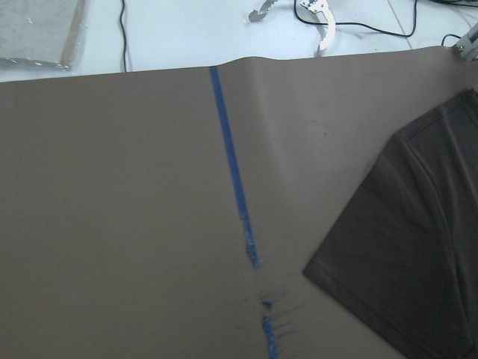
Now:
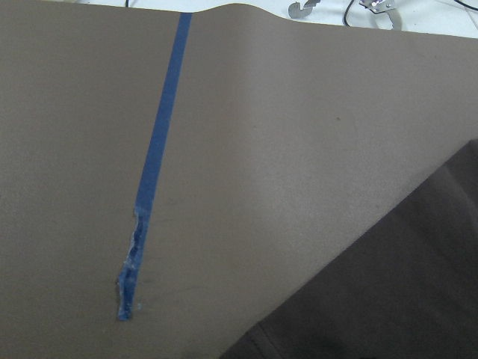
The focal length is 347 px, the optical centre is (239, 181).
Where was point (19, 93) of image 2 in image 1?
[139, 156]
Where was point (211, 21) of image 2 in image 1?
[231, 71]
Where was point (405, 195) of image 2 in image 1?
[365, 176]
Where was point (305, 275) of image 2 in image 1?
[328, 228]
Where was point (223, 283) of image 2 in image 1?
[294, 241]
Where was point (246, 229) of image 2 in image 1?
[295, 212]
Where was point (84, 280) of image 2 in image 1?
[232, 255]
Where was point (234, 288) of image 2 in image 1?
[299, 242]
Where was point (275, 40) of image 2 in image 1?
[275, 79]
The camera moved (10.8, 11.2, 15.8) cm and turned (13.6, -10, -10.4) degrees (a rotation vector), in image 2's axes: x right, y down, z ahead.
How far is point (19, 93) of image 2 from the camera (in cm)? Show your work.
In image 1: (139, 156)
Lens distortion: small
Without the rotation = (139, 156) rotated by (-13.6, 10, 10.4) degrees = (200, 226)
Shift in x = 200 - 19 = 181 px
Pixels from centre = 200 - 239 = -39 px
Depth = (focal length · move right - pixels from centre · move ahead) / shift = (347 · 10.8 - (-39) · 15.8) / 181 = (3747.6 - (-616.2)) / 181 = 4363.8 / 181 = 24.1 cm
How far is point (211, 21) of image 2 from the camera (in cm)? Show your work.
In image 1: (231, 71)
Lens distortion: small
Without the rotation = (231, 71) rotated by (-13.6, 10, 10.4) degrees = (303, 161)
Shift in y = 161 - 21 = 140 px
Pixels from centre = 161 - 181 = -20 px
Depth = (focal length · move down - pixels from centre · move ahead) / shift = (347 · 11.2 - (-20) · 15.8) / 140 = (3886.4 - (-316)) / 140 = 4202.4 / 140 = 30.0 cm
